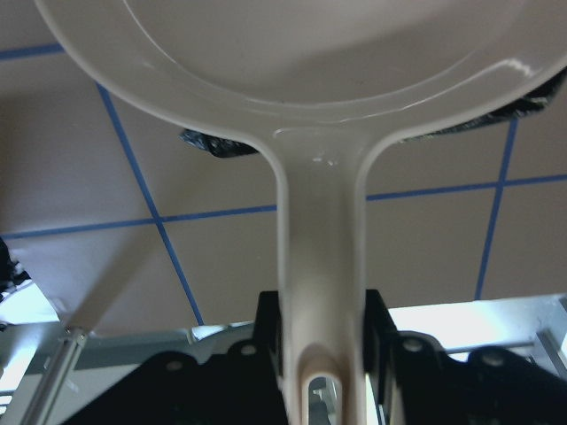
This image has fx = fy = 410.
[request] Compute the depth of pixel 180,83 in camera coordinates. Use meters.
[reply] 0.187 meters
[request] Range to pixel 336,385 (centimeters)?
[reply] 15.0 centimeters
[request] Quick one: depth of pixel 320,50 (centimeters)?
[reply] 19.3 centimeters
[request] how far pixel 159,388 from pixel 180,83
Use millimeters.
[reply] 137 millimeters
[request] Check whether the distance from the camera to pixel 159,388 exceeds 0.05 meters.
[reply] yes
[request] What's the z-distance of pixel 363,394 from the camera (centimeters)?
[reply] 14.5 centimeters
